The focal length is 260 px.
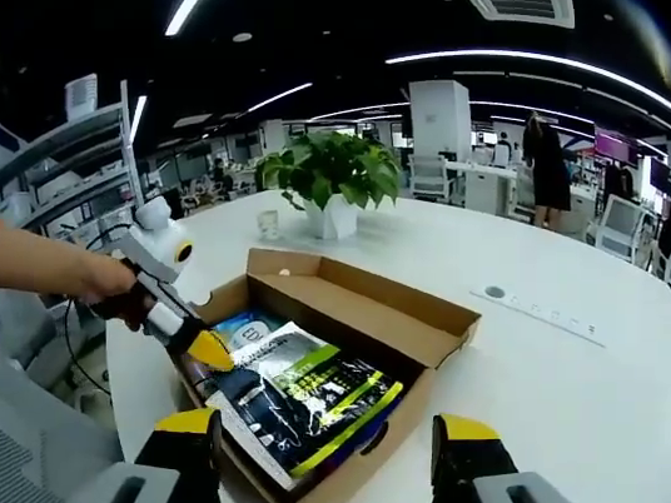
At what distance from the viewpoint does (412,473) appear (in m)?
0.167

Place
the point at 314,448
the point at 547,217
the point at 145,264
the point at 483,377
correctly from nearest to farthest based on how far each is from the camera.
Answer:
the point at 314,448, the point at 145,264, the point at 483,377, the point at 547,217

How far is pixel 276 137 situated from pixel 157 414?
22.709 feet

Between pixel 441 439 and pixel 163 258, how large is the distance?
275 mm

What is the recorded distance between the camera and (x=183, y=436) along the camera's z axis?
0.066 m

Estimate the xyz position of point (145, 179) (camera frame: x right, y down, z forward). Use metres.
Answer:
(-4.441, -1.915, 4.984)

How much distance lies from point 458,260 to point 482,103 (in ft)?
21.758

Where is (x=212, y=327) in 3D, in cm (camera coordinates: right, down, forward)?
(-17.6, 10.4, 33.6)

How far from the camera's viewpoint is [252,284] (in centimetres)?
36.9

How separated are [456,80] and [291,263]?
594.4cm

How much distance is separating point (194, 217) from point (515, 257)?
60.89 inches

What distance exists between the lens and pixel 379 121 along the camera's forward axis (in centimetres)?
586.5

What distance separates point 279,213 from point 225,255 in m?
0.446

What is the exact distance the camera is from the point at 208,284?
1.827ft

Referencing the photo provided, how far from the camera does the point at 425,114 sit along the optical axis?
188.96 inches

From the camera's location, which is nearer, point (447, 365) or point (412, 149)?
point (447, 365)

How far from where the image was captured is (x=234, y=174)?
5370 millimetres

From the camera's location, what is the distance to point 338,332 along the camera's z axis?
25.7 cm

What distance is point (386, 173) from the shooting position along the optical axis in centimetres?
65.0

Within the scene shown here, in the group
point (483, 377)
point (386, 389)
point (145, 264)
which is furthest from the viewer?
point (483, 377)

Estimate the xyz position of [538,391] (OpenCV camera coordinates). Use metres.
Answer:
(0.253, 0.156, 0.218)

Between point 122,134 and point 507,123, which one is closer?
point 122,134

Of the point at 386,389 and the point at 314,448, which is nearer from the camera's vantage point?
the point at 314,448
